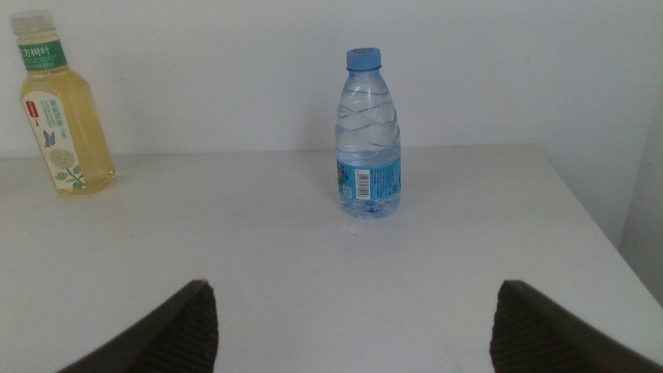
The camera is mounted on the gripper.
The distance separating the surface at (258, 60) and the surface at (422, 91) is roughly 0.216 m.
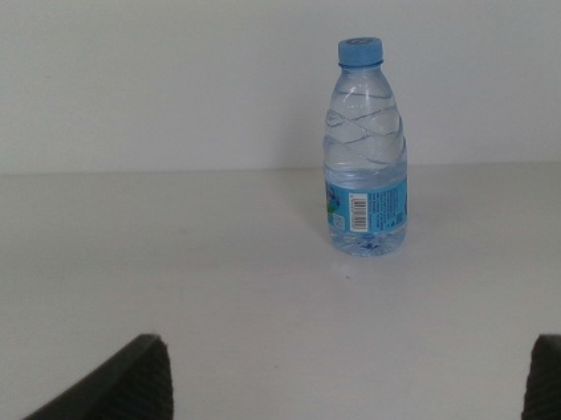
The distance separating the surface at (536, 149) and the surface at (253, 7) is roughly 0.325 m.
